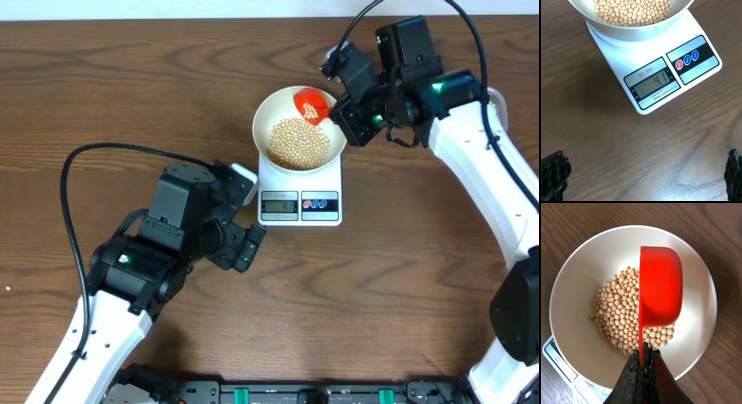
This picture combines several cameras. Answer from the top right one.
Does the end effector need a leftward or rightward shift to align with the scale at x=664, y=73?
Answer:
right
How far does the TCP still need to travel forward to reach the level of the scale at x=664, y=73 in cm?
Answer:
19.1
